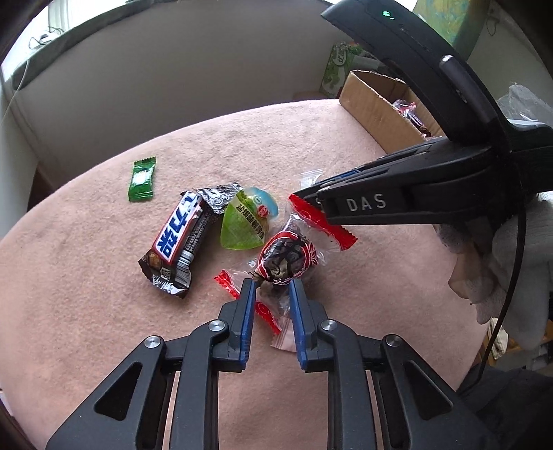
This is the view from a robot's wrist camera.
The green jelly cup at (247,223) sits 145 millimetres from the camera.
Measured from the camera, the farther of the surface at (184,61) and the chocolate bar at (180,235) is the surface at (184,61).
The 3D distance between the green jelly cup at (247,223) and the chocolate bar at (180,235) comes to 47 millimetres.
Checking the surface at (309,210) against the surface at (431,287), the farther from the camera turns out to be the surface at (431,287).
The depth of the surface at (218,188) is 157 millimetres.
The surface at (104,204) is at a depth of 152 millimetres.
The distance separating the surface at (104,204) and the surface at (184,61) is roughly 527 millimetres.
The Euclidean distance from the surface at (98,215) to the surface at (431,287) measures 321 millimetres.
